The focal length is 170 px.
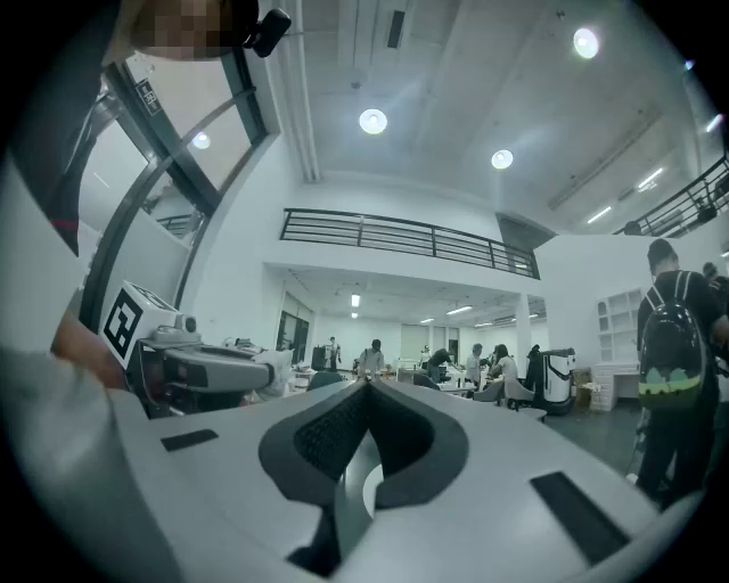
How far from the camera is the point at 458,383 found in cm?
295.9

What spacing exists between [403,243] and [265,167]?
3.320 metres

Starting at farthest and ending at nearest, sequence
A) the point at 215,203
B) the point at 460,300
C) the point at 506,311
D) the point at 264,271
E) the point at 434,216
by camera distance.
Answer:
1. the point at 506,311
2. the point at 460,300
3. the point at 434,216
4. the point at 264,271
5. the point at 215,203

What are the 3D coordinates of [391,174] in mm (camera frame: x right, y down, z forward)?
(730, -3447, 4491)

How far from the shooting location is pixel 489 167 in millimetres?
3946

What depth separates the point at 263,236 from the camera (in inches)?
123.23

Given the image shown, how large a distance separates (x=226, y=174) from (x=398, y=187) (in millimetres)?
4283

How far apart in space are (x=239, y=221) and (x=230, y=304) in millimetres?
1393

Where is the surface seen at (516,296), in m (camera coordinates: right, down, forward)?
(3.902, 0.146, 3.634)

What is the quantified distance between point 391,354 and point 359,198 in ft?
20.224

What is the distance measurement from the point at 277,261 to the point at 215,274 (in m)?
1.327

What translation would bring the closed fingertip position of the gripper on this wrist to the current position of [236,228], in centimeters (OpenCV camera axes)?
(-211.8, -107.9, 221.1)

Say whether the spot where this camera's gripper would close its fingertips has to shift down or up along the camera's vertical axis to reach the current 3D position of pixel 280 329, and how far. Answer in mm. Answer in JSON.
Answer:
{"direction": "down", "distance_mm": 1100}

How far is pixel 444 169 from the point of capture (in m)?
4.220

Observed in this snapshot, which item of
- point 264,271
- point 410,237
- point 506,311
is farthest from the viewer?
point 506,311

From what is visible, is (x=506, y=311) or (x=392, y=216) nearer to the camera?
(x=392, y=216)

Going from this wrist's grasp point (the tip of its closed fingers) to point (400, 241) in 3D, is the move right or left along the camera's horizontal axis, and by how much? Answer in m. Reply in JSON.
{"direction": "right", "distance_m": 0.771}

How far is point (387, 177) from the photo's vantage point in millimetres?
4341

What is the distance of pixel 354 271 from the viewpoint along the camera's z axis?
10.917 feet

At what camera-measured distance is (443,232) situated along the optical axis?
400.2cm

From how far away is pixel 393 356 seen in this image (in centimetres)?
719.1

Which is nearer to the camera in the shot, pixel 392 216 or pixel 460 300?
pixel 392 216

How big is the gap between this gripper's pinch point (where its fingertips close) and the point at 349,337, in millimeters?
7419

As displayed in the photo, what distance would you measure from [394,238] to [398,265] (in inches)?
31.63

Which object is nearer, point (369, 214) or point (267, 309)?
point (267, 309)

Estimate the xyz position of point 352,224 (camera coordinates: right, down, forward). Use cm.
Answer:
(-32.6, -153.4, 381.8)

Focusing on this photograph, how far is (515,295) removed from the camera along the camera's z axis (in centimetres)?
362.4
